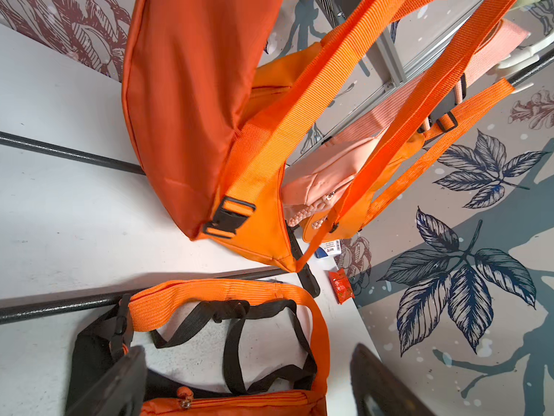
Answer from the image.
**How far left/right, up/down and in/out from the fingertips is the orange fabric near column 286, row 415, in inches?**
2.1 inches to the right, 10.9 inches down, 4.5 inches forward

**In tool terms, how much left/right and up/down until the tool tip points at the bag near column 183, row 411, in inches?**
2.4 inches to the left, 6.9 inches down

